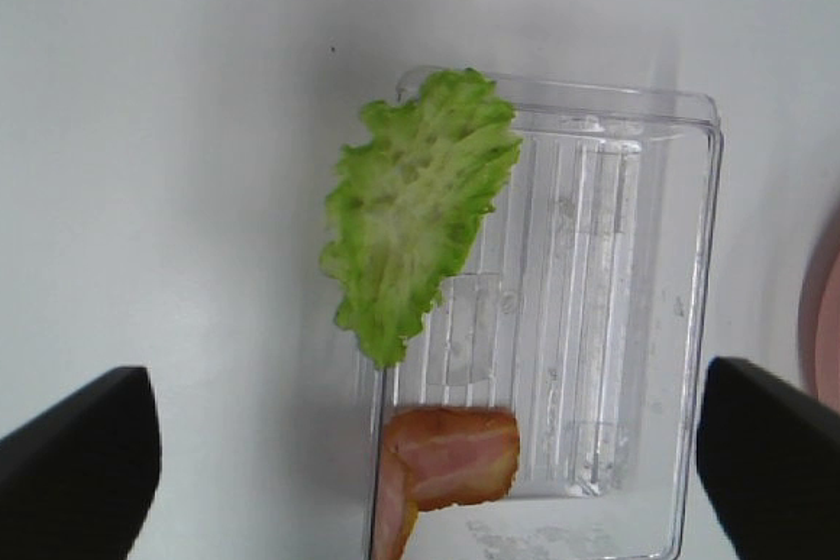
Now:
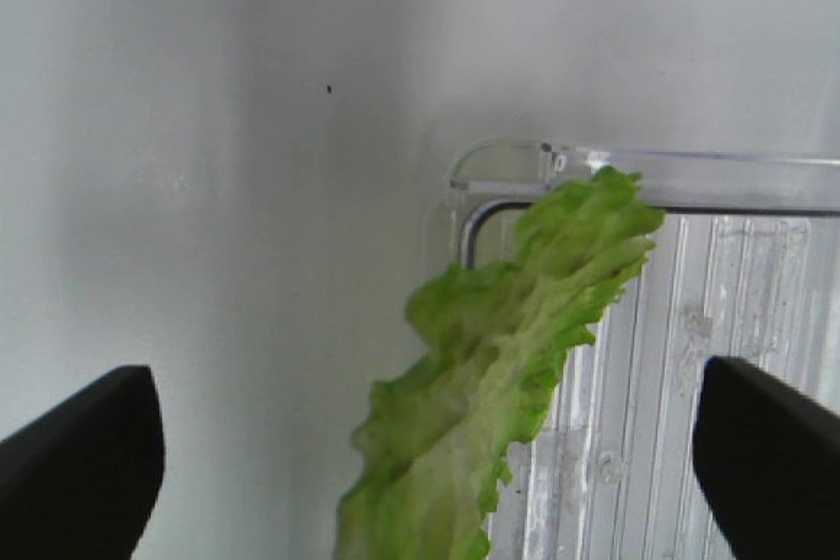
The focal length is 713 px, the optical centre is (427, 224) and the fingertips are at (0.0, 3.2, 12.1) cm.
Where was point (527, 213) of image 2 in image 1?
[423, 84]
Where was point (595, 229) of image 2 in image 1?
[471, 110]
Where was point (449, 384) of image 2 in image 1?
[385, 175]
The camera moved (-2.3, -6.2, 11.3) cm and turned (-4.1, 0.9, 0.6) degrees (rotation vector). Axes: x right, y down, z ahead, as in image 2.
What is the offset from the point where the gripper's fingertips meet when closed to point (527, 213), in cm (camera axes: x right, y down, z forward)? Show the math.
Same point in image 1: (423, 84)
Lens distortion: small
Corrected for the turn = (423, 84) rotated by (4.1, -0.9, -0.6) degrees = (410, 30)
Disparity in y = 30 − 213 = -183 px
Pixels from centre = 30 − 224 = -194 px
Depth = (focal length × move down − pixels from centre × move ahead) ÷ disparity = (713 × (-6.2) − (-194) × 11.3) ÷ (-183) = (-4420.6 − (-2192.2)) ÷ (-183) = -2228.4 ÷ (-183) = 12.2 cm
Right of the camera = (x − centre x) × depth ÷ focal length = (527 − 427) × 12.2 ÷ 713 = 1.7 cm
Down from the camera = (y − centre y) × depth ÷ focal length = (213 − 224) × 12.2 ÷ 713 = -0.2 cm
From the fingertips = (right, down, depth) − fingertips = (1.7, -0.2, 12.2) − (0.0, 3.2, 12.1) = (1.7, -3.4, 0.1) cm
Between the fingers? no
